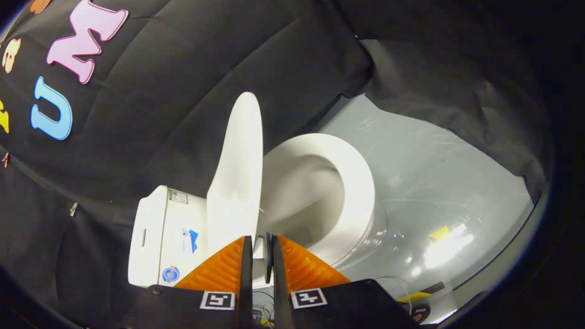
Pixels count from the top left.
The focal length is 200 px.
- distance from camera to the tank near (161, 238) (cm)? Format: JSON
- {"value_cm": 39.2}
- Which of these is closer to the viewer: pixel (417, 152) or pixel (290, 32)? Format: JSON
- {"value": "pixel (290, 32)"}
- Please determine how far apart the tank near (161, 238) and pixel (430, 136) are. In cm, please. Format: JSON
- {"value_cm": 94.3}
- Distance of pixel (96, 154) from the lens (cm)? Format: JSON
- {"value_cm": 59.8}
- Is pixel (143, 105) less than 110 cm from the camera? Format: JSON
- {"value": true}
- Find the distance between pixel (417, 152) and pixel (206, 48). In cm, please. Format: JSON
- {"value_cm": 84.0}
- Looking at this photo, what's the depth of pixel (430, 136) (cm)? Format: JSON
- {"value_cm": 64.5}
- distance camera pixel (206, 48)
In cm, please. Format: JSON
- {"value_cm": 50.2}
